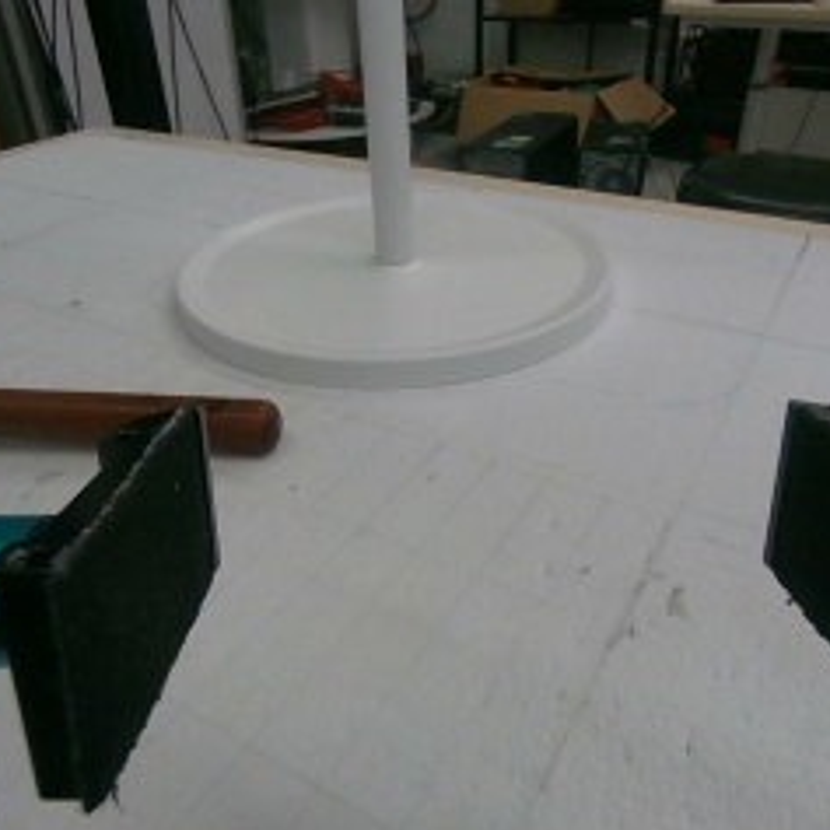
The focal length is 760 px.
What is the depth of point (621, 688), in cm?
17.8
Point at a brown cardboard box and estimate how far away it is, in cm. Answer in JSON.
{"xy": [628, 99], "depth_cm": 256.0}
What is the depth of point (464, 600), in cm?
20.2
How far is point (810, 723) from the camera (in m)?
0.168
